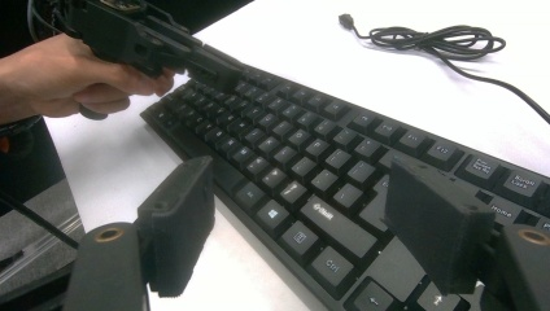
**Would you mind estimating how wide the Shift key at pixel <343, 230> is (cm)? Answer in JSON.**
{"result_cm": 1.5}

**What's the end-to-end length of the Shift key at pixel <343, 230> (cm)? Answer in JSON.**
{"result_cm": 4.4}

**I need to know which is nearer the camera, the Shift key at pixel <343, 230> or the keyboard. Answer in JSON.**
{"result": "Shift key"}

